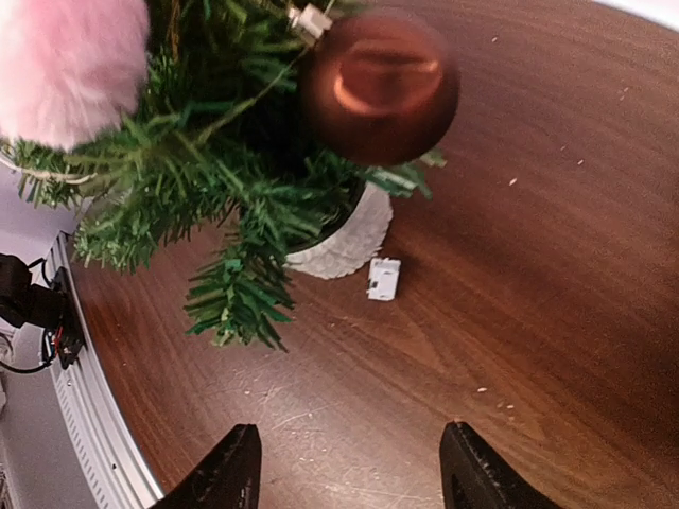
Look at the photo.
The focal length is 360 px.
Input: Would the left arm have the shorter reach to the pompom, if arms stood at the photo's left and right edges?
Output: yes
Input: If the robot's leftward approach in the camera view was meant to end in line with the pompom, which error did it make, stopped short or overshot?
Output: stopped short
